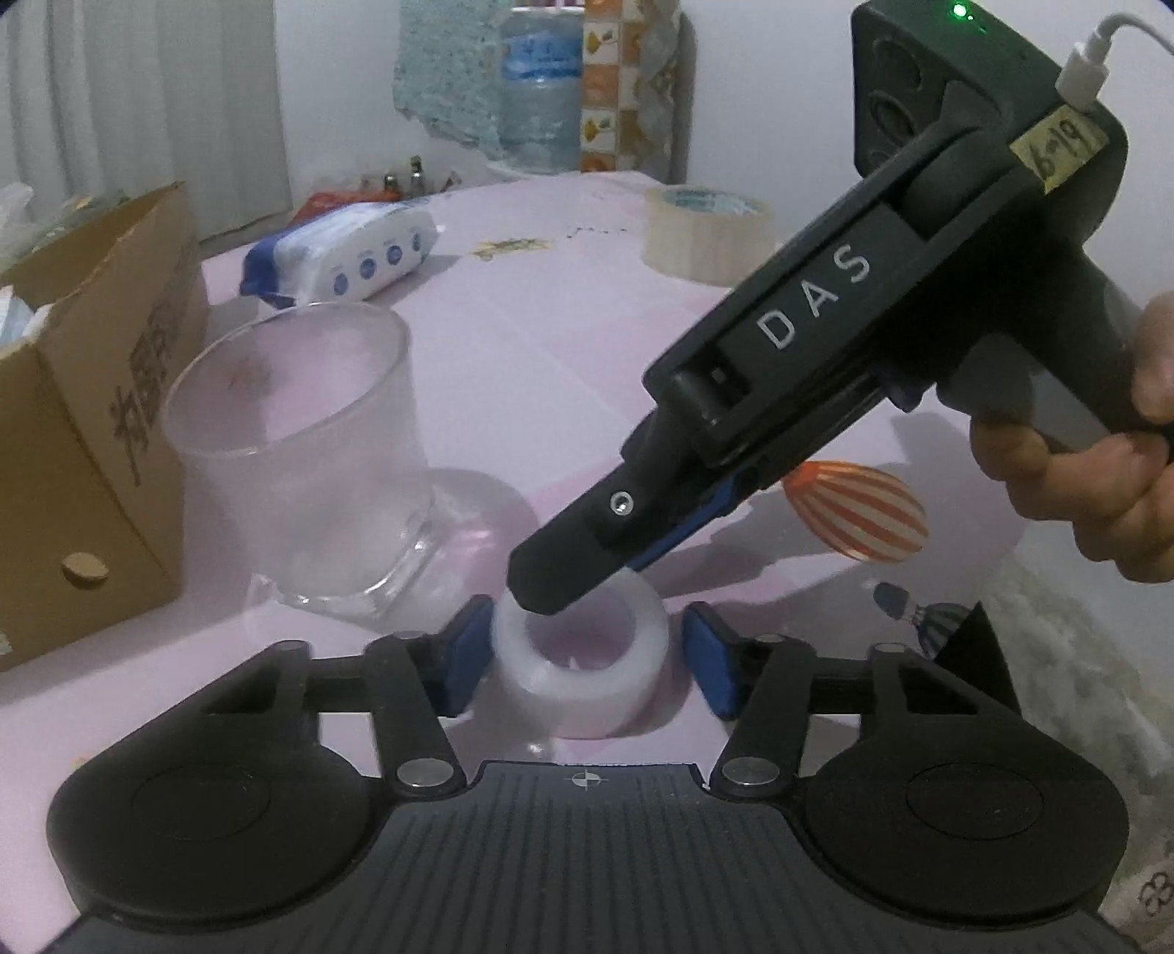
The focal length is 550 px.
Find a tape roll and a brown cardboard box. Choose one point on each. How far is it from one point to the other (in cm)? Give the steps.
Tape roll: at (572, 704), depth ~ 11.8 cm
Brown cardboard box: at (140, 296), depth ~ 16.9 cm
Gap across the image ~ 23.3 cm
Depth gap = 16.9 - 11.8 = 5.1 cm
Distance = sqrt(gap across the image**2 + depth gap**2) = sqrt(23.3**2 + 5.1**2) = 23.9 cm
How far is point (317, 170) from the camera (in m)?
2.056
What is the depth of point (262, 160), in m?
1.948
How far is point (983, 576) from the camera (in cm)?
17.4
